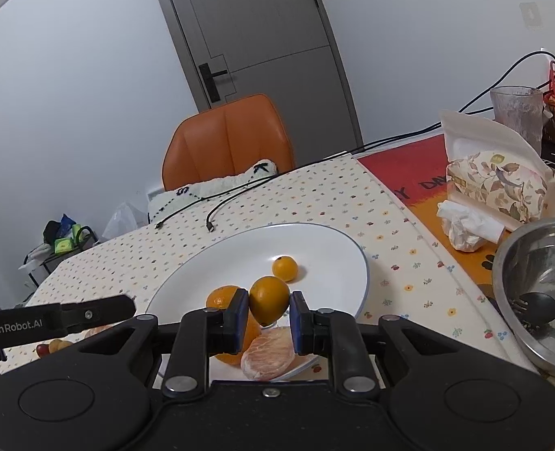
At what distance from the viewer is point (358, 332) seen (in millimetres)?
84

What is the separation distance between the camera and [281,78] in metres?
1.564

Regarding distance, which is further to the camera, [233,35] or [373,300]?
[233,35]

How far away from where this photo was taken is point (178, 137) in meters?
0.970

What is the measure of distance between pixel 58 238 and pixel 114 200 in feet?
1.591

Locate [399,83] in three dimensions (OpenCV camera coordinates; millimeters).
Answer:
(496, -571, 1060)

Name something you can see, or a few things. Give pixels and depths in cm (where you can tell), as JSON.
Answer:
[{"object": "small orange fruit", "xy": [269, 303], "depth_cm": 13.4}, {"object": "cup", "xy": [517, 110], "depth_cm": 25.4}, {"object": "steel bowl", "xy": [547, 281]}, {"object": "plate", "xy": [360, 269], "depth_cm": 22.9}, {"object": "tissue pack", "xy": [502, 191], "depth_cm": 23.7}]

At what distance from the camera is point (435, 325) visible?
194mm

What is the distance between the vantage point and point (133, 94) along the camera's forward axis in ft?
4.891

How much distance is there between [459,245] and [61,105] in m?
2.049

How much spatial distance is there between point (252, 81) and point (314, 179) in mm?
1280

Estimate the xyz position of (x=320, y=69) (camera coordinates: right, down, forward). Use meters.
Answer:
(0.250, -0.890, 1.563)

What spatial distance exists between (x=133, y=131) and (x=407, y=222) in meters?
1.695

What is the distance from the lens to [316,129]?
171.1 cm

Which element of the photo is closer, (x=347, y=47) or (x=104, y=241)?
(x=347, y=47)

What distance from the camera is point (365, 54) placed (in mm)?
1238

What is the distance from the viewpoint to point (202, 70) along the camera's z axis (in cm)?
148.6

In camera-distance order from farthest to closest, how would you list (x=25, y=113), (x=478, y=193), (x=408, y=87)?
(x=25, y=113)
(x=408, y=87)
(x=478, y=193)
